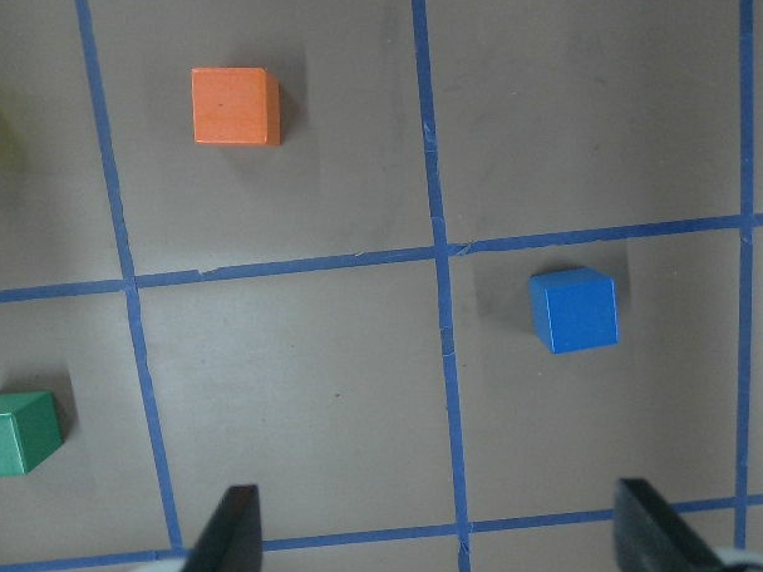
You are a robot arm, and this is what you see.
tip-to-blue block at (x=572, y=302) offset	right: 0.12 metres, up: 0.02 metres, forward: 0.25 metres
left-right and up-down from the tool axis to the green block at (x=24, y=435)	left: 0.29 metres, down: 0.09 metres
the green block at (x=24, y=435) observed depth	0.44 metres
